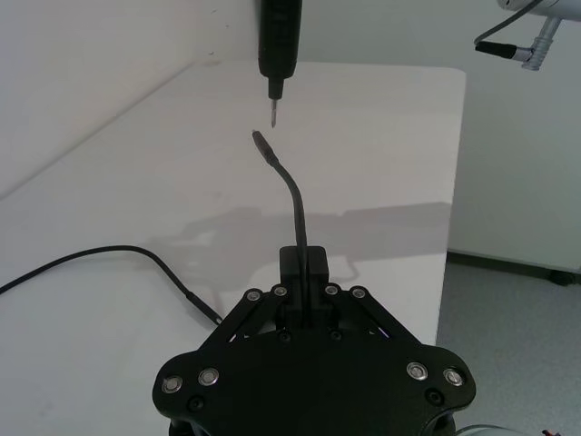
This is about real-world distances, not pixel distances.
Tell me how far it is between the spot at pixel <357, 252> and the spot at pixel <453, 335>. 90.2 cm
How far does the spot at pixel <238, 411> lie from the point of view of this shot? 8.9 cm
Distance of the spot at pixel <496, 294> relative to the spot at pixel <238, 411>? 127.6 cm
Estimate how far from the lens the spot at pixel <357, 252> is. 32.8 cm
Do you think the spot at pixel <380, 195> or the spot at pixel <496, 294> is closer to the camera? the spot at pixel <380, 195>
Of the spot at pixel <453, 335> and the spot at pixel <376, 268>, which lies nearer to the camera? the spot at pixel <376, 268>
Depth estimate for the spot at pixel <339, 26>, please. 85.6 cm
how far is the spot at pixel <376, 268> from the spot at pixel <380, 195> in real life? 10.3 cm
